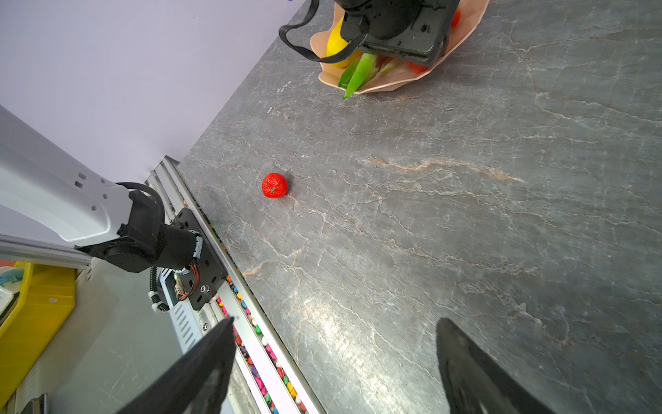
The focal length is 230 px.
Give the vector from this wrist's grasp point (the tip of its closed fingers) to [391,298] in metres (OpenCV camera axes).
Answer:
(0.064, 0.049, 0.157)

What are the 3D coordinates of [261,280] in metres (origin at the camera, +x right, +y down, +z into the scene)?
(-0.104, 0.108, 0.334)

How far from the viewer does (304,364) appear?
265 mm

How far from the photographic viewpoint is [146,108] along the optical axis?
0.538 meters

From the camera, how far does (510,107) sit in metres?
0.269

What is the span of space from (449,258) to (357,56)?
0.269m

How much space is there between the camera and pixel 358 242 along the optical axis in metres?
0.291

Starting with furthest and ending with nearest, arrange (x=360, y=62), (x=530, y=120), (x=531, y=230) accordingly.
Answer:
(x=360, y=62) → (x=530, y=120) → (x=531, y=230)

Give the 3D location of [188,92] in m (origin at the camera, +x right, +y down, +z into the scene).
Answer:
(-0.353, -0.246, 0.563)

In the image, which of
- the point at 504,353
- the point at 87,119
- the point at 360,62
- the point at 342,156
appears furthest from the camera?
the point at 87,119

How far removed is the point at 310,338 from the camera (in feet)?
0.895

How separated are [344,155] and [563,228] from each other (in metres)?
0.254

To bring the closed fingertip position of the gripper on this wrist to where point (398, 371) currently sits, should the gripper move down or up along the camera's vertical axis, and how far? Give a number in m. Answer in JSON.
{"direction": "down", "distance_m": 0.105}

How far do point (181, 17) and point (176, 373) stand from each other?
2.147 feet

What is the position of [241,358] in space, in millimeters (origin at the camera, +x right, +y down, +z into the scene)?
(-121, 196, 305)

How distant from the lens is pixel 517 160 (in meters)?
0.247

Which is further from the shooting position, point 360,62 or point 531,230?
point 360,62

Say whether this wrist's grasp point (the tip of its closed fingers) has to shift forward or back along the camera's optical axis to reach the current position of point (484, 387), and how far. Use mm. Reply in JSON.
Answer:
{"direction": "back", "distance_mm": 31}

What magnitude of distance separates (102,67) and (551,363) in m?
0.794

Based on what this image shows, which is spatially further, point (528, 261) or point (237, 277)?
point (237, 277)

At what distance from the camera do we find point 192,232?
16.38 inches

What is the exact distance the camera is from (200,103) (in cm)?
58.9

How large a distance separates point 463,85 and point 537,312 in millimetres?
257

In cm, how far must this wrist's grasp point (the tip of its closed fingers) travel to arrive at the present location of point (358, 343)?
18.3

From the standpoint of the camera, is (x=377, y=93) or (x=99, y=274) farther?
(x=99, y=274)

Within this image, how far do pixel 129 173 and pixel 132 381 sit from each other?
0.446 metres

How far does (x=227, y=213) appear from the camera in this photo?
0.422m
